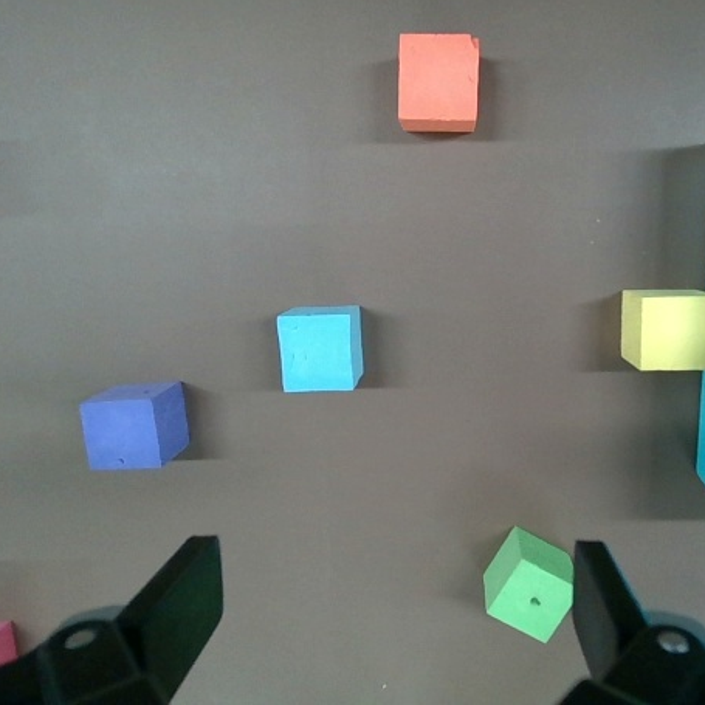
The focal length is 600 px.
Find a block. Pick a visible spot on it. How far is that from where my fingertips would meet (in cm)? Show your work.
Where the fingertips would meet: pixel (402, 553), depth ≈ 16.4 cm
Block: pixel (529, 574), depth ≈ 50.8 cm
Ahead = object depth − fingertip depth = 50.8 − 16.4 = 34.4 cm
Right of the fingertips ≈ 8.5 cm
Down from the fingertips ≈ 14.3 cm
Total distance = √(ahead² + right² + down²) = √(34.4² + 8.5² + 14.3²) = 38.2 cm
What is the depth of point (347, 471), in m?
0.563
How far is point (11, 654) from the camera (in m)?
0.592
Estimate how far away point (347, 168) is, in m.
0.515
